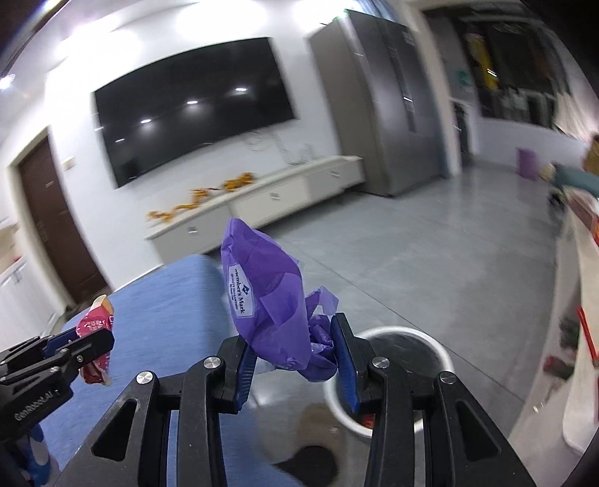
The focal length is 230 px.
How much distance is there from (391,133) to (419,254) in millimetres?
1118

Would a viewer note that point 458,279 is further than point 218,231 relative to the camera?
No

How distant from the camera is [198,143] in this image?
145.5cm

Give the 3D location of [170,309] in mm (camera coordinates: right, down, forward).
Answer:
(-241, 94, 388)

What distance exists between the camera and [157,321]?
36.6 centimetres

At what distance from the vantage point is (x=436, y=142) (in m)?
1.843

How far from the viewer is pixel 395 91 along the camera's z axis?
1419mm

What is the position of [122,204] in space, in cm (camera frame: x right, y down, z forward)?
(-133.5, -43.2, 136.8)

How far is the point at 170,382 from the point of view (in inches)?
2.73

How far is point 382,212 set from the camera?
1.646 metres

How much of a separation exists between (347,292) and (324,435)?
25.96 inches

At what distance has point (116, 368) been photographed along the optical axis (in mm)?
274

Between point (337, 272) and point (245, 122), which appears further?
point (245, 122)

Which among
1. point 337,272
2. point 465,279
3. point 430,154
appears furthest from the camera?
point 430,154

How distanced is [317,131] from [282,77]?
24.66 inches

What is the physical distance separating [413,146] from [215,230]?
184.9cm

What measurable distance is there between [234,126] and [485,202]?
7.013 ft

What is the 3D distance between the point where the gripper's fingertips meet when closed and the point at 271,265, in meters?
0.052

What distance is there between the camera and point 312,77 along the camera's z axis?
1681 mm

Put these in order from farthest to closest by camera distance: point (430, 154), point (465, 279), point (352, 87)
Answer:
point (430, 154) → point (352, 87) → point (465, 279)

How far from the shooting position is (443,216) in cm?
137.2

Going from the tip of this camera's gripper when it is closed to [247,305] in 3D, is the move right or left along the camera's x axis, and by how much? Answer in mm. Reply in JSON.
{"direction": "left", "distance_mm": 20}

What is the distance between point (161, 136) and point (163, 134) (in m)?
0.023

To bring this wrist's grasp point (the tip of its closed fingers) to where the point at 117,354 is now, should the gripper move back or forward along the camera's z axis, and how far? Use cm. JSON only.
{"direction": "forward", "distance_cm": 17.4}

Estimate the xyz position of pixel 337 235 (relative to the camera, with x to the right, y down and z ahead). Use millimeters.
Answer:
(276, -165, 1506)

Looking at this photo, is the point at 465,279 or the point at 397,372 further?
the point at 465,279

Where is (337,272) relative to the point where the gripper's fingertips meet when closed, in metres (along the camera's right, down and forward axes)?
(0.212, 0.028, 1.037)
